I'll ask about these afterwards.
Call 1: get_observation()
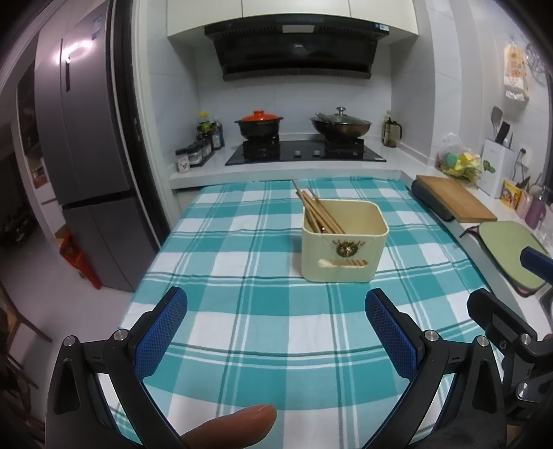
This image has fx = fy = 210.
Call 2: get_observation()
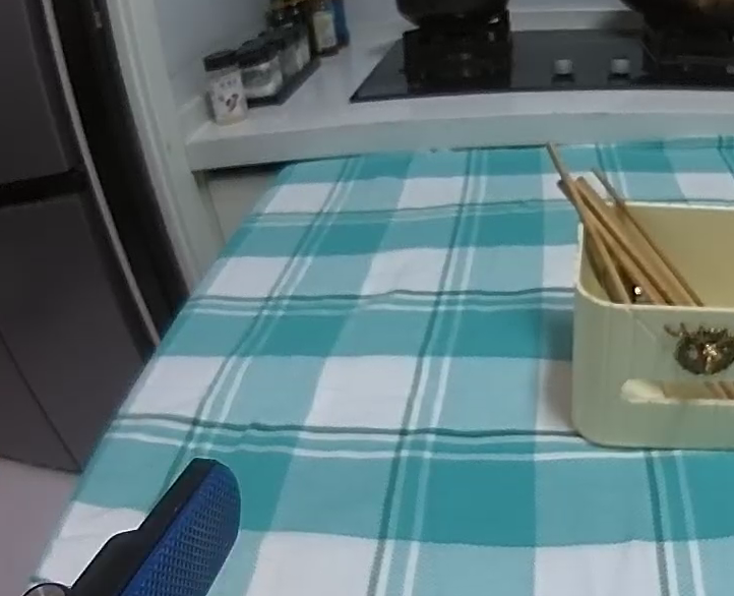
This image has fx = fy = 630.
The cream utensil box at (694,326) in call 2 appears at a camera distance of 31.9 cm.
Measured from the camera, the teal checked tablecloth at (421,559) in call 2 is 35.9 cm away.
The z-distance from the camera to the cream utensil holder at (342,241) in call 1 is 35.0 cm.
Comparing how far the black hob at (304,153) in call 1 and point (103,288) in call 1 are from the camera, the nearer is the black hob at (304,153) in call 1.
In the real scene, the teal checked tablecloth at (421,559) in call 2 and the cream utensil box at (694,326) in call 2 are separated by 21.4 cm, point to point.
